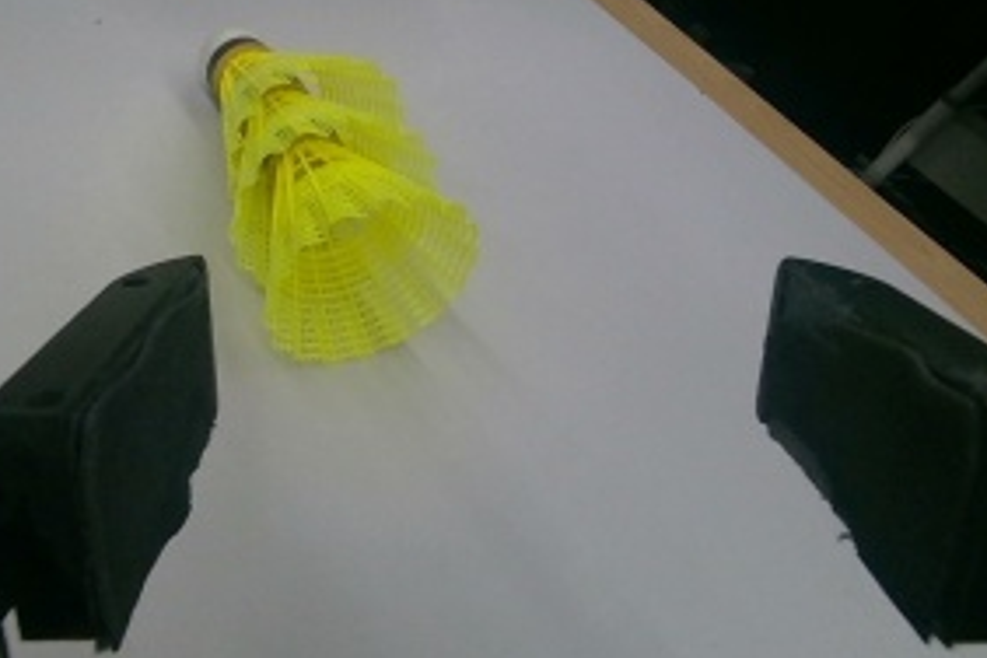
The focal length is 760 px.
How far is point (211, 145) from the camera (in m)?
0.27
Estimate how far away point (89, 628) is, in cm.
6.6
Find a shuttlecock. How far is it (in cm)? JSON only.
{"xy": [330, 204], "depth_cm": 20.0}
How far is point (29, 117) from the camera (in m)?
0.25
